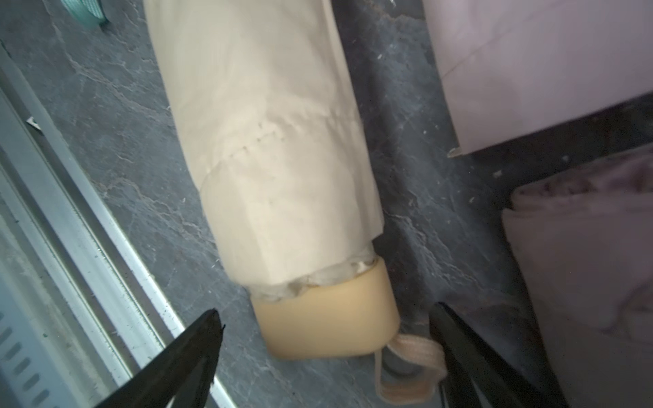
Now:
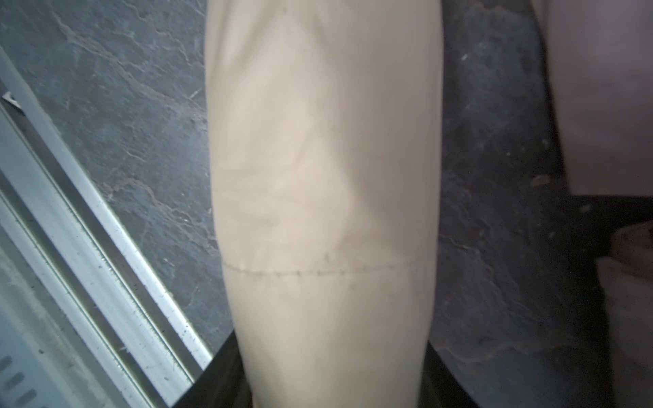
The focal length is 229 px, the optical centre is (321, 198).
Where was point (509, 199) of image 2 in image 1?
[430, 171]
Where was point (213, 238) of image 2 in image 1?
[187, 223]
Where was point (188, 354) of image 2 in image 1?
[168, 332]
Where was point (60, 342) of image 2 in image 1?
[61, 326]
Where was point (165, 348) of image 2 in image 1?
[149, 328]
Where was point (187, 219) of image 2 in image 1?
[165, 209]
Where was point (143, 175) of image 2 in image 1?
[131, 174]
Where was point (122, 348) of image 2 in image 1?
[114, 332]
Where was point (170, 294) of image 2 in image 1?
[153, 276]
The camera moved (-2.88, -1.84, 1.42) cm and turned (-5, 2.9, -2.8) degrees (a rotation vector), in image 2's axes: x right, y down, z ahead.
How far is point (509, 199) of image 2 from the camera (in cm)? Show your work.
Match in image 1: (430, 171)
Lens distortion: small
Corrected for the turn = (430, 171) rotated by (5, -2.9, 2.8) degrees = (419, 156)
Shift in x = 419 − 509 = -90 px
Pixels from centre = 419 − 321 = 98 px
Depth = (focal length × move right − pixels from centre × move ahead) / shift = (229 × (-2.88) − 98 × 1.42) / (-90) = (-659.52 − 139.16) / (-90) = -798.68 / (-90) = 8.9 cm
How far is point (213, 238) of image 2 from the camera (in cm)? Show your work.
Match in image 1: (187, 223)
Lens distortion: small
Corrected for the turn = (187, 223) rotated by (5, -2.9, 2.8) degrees = (171, 196)
Shift in x = 171 − 213 = -42 px
Pixels from centre = 171 − 321 = -150 px
Depth = (focal length × move right − pixels from centre × move ahead) / shift = (229 × (-2.88) − (-150) × 1.42) / (-42) = (-659.52 − (-213)) / (-42) = -446.52 / (-42) = 10.6 cm
